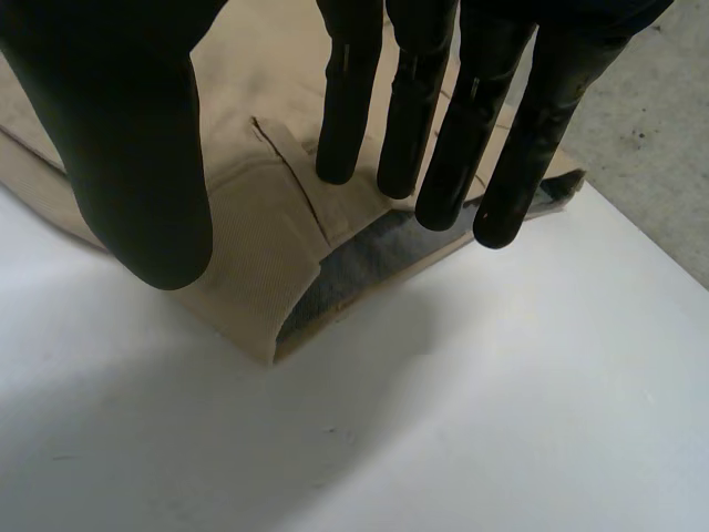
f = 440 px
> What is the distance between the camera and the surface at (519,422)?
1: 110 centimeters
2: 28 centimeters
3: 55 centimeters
2
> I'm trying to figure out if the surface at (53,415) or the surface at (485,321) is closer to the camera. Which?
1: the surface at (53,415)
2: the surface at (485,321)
1
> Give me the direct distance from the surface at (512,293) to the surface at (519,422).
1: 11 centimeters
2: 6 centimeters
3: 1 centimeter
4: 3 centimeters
1
